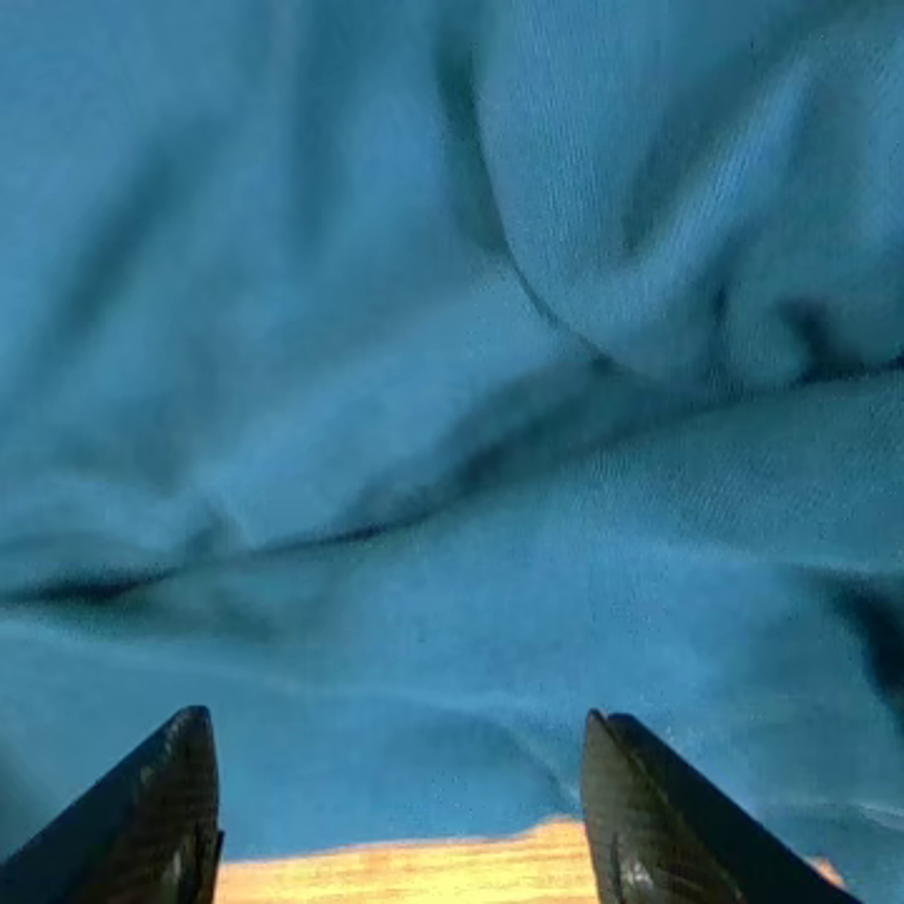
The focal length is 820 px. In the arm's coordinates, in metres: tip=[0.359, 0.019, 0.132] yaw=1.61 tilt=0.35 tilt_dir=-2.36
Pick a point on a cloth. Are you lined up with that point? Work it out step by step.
Cloth: pixel (403, 377)
Going straight down, the gripper lands at: (527, 519)
Gap right in the picture: about -0.031 m
Gap up in the picture: about 0.033 m
Picture right, in the arm's axes = (cos(yaw), sin(yaw)) = (cos(1.61), sin(1.61)) = (-0.039, 0.999)
Picture up, in the arm's axes = (-sin(yaw), cos(yaw)) = (-0.999, -0.039)
Move = gap right * picture right + gap up * picture up = -0.031 * (-0.039, 0.999) + 0.033 * (-0.999, -0.039) = (-0.032, -0.032) m
New position = tip + move = (0.359, 0.019) + (-0.032, -0.032) = (0.327, -0.013) m
Length of the move = sqrt((-0.032)^2 + (-0.032)^2) = 0.045 m
Lined up (within 0.02 m)? 0.045 >= 0.02, so no
